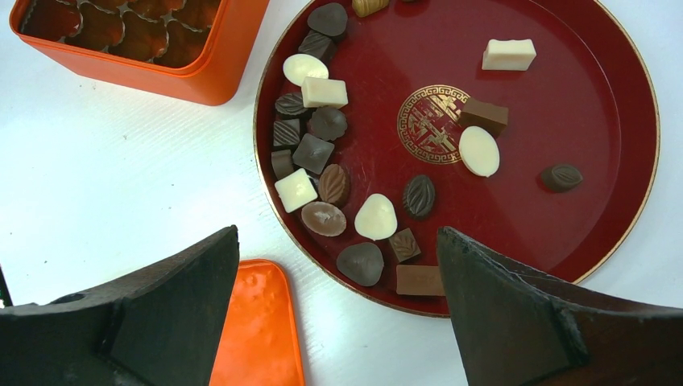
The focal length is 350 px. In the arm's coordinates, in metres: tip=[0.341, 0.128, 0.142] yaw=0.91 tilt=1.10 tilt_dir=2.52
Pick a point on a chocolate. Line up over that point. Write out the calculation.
Chocolate: at (359, 260)
Where the gripper would land: (350, 247)
Gap right in the picture ≈ 0.007 m
Gap up in the picture ≈ -0.009 m
Picture right, in the arm's axes = (cos(yaw), sin(yaw)) = (cos(0.91), sin(0.91)) = (0.614, 0.790)
Picture up, in the arm's axes = (-sin(yaw), cos(yaw)) = (-0.790, 0.614)
Move = gap right × picture right + gap up × picture up = 0.007 × (0.614, 0.790) + (-0.009) × (-0.790, 0.614) = (0.011, 0.000) m
Target = tip + move = (0.341, 0.128) + (0.011, 0.000) = (0.352, 0.128) m
Length of the move = √(0.011² + 0.000²) = 0.011 m
Already lined up (within 0.02 m)? 0.011 < 0.02, so yes
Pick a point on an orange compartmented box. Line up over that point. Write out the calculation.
Orange compartmented box: at (167, 47)
Where the gripper would land: (350, 247)
Gap right in the picture ≈ -0.150 m
Gap up in the picture ≈ 0.163 m
Picture right, in the arm's axes = (cos(yaw), sin(yaw)) = (cos(0.91), sin(0.91)) = (0.614, 0.790)
Picture up, in the arm's axes = (-sin(yaw), cos(yaw)) = (-0.790, 0.614)
Move = gap right × picture right + gap up × picture up = -0.150 × (0.614, 0.790) + 0.163 × (-0.790, 0.614) = (-0.221, -0.018) m
Target = tip + move = (0.341, 0.128) + (-0.221, -0.018) = (0.120, 0.110) m
Length of the move = √((-0.221)² + (-0.018)²) = 0.222 m
Already lined up (within 0.02 m)? 0.222 ≥ 0.02, so no
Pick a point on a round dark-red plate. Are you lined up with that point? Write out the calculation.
Round dark-red plate: at (579, 100)
Where the gripper would land: (350, 247)
Gap right in the picture ≈ 0.186 m
Gap up in the picture ≈ 0.117 m
Picture right, in the arm's axes = (cos(yaw), sin(yaw)) = (cos(0.91), sin(0.91)) = (0.614, 0.790)
Picture up, in the arm's axes = (-sin(yaw), cos(yaw)) = (-0.790, 0.614)
Move = gap right × picture right + gap up × picture up = 0.186 × (0.614, 0.790) + 0.117 × (-0.790, 0.614) = (0.022, 0.219) m
Target = tip + move = (0.341, 0.128) + (0.022, 0.219) = (0.363, 0.347) m
Length of the move = √(0.022² + 0.219²) = 0.220 m
Lined up (within 0.02 m)? 0.220 ≥ 0.02, so no
